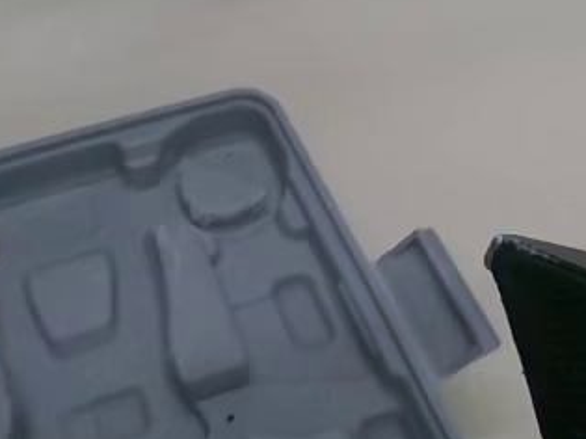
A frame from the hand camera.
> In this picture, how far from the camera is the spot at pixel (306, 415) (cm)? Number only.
20.4
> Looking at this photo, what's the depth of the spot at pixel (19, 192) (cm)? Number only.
23.7
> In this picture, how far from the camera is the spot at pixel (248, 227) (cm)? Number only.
23.6
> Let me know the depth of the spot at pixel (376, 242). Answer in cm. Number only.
24.9
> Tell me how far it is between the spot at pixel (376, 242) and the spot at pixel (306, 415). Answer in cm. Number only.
6.9
